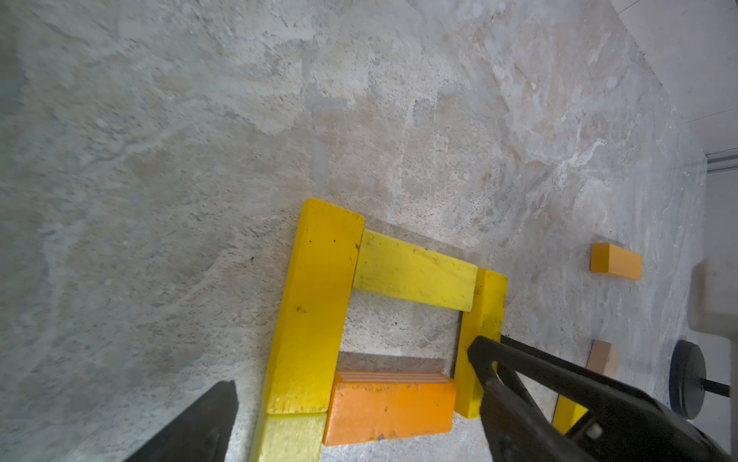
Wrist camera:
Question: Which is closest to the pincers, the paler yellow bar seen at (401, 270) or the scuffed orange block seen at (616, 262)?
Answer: the paler yellow bar

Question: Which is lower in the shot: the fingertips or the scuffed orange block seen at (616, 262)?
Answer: the fingertips

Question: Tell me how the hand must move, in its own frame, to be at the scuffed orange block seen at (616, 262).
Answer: right 26.7 cm, down 4.9 cm and forward 16.6 cm

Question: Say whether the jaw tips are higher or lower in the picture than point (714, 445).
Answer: higher

